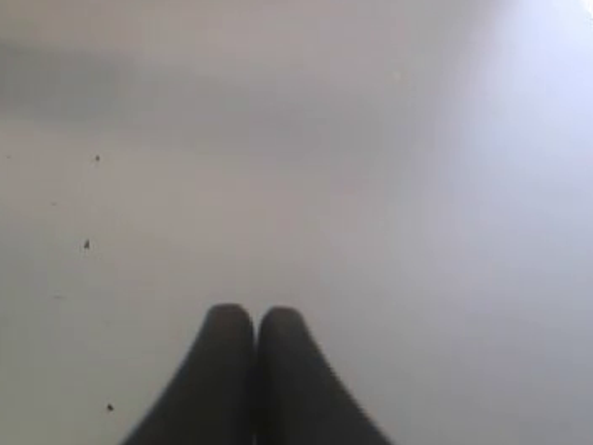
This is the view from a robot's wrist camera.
depth reading for the spot at (479, 440)	306 mm.
more distant: the spot at (341, 31) or the spot at (423, 235)	The spot at (341, 31).
the spot at (209, 186) camera distance	381 mm.
the spot at (187, 282) compared to the spot at (288, 427), nearer	The spot at (288, 427).
depth reading for the spot at (14, 209)	345 mm.
the spot at (341, 31)–the spot at (288, 427) distance	459 mm.
